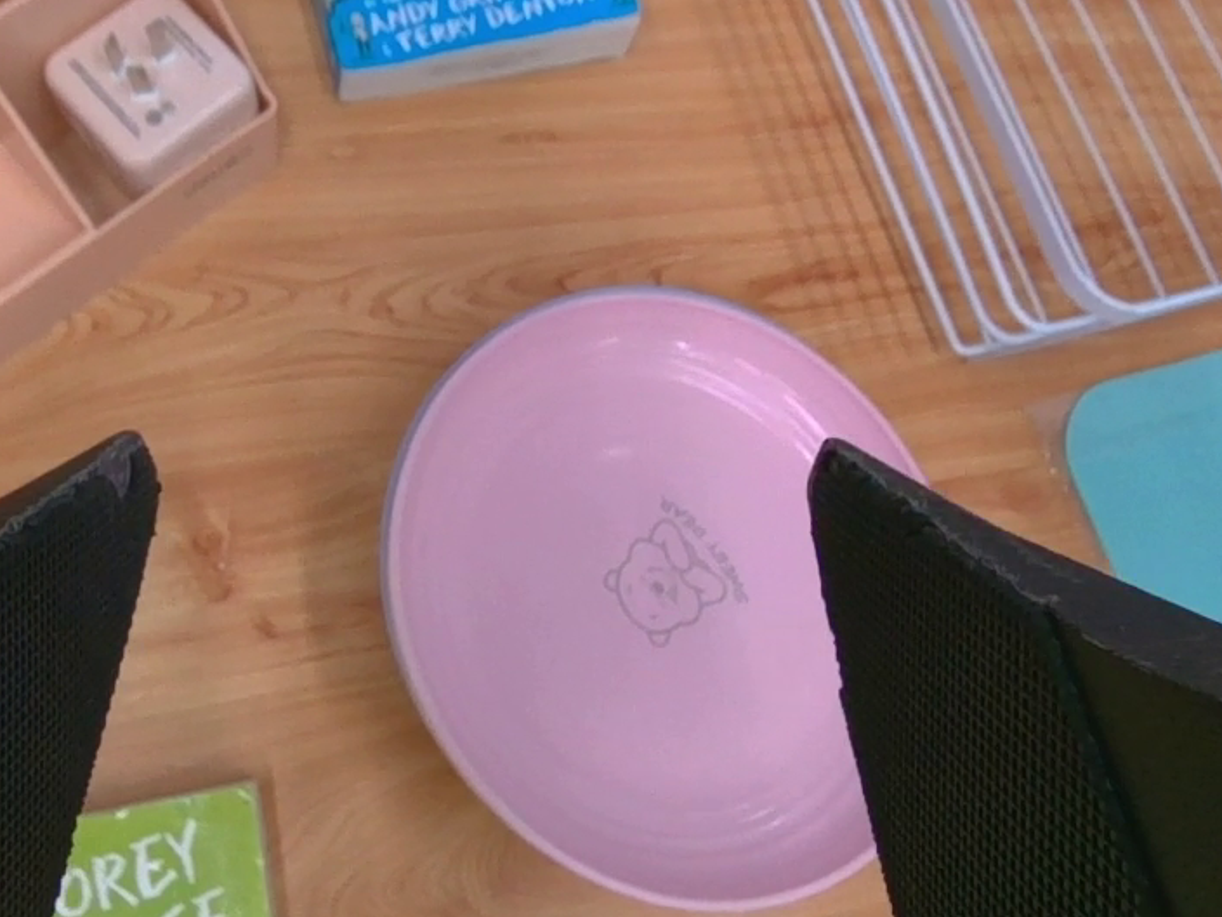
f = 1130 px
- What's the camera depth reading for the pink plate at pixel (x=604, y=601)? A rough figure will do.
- 39 cm
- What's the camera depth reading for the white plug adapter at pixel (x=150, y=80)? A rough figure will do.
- 39 cm
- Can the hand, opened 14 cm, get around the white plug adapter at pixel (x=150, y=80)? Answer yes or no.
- yes
